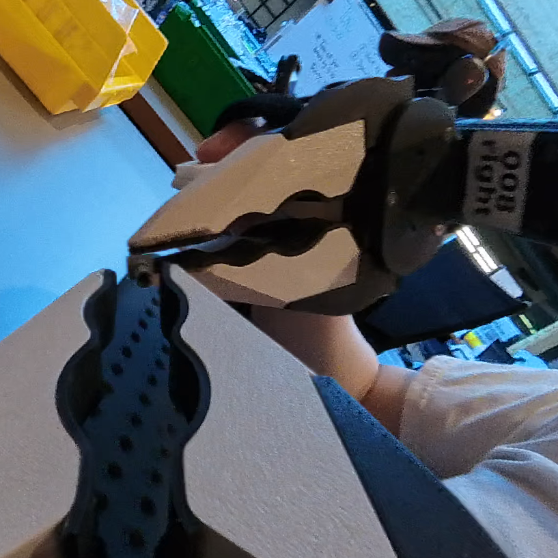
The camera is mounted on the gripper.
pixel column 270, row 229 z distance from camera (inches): 8.9
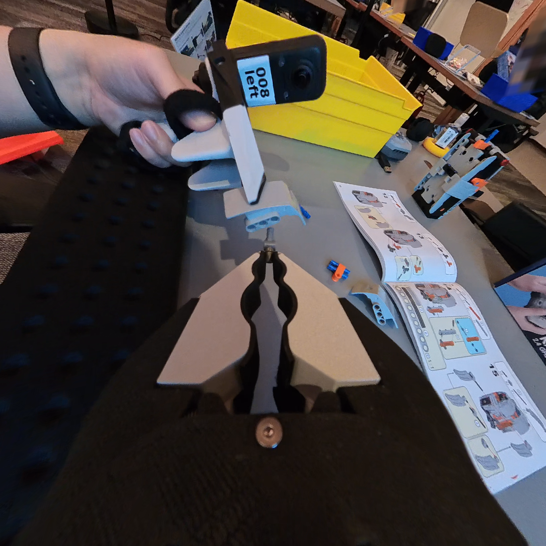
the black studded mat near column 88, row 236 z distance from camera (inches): 6.6
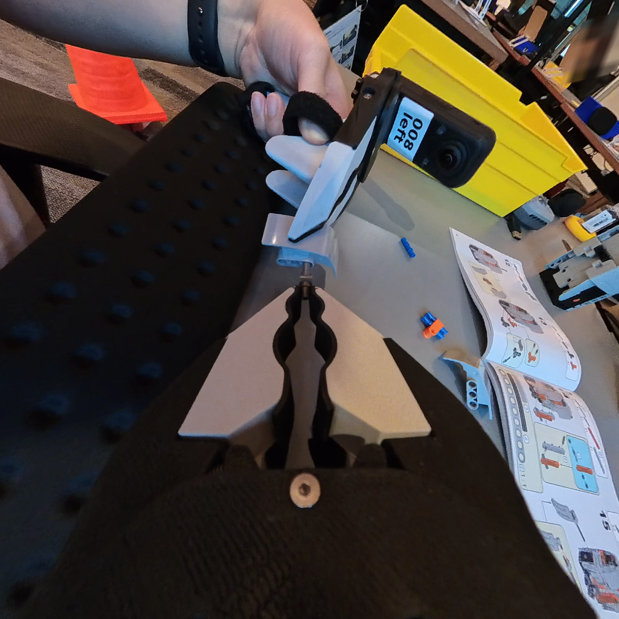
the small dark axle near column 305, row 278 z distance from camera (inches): 5.9
